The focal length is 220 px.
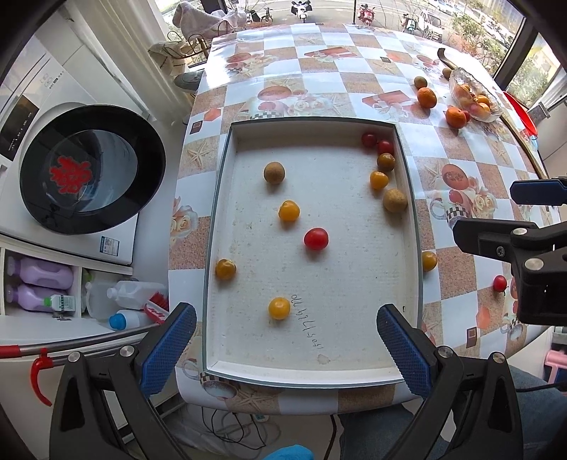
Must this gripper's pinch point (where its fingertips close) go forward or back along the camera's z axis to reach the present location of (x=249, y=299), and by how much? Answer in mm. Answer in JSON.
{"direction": "forward", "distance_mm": 94}

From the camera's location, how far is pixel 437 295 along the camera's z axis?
0.206 metres

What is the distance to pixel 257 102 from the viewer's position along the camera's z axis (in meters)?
0.290

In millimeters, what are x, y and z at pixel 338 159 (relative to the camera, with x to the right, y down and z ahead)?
(65, -102, 250)

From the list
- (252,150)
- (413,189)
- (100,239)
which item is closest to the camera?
(413,189)

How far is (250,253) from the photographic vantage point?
23.5 cm

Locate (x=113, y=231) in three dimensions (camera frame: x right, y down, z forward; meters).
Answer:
(-0.717, -0.041, 0.707)

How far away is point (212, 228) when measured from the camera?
21.5cm

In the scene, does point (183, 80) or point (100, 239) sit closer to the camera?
point (100, 239)

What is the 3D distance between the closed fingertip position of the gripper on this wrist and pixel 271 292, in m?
0.095

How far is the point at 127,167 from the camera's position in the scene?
0.535 meters

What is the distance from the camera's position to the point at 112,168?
603 mm

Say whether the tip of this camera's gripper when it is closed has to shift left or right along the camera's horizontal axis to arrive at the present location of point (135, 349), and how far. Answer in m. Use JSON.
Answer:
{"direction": "left", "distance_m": 0.058}

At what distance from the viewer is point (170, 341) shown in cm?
7.6

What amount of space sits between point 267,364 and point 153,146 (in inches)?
22.86

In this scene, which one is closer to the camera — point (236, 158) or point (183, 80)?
point (236, 158)

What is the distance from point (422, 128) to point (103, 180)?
0.986 meters

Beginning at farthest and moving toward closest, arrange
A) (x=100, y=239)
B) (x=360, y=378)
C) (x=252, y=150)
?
(x=100, y=239)
(x=252, y=150)
(x=360, y=378)

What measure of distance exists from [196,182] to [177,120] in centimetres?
106.3

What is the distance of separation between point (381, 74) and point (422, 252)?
1.075 ft

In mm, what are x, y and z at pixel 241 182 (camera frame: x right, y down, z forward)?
(-54, -73, 257)

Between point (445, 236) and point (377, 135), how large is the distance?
15.5 centimetres

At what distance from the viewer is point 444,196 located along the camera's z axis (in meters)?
0.229

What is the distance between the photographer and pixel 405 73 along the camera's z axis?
28.3 centimetres

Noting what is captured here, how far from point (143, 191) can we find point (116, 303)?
1.524 feet

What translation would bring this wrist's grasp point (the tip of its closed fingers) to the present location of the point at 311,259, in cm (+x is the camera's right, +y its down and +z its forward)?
(2.7, -1.6, 9.5)
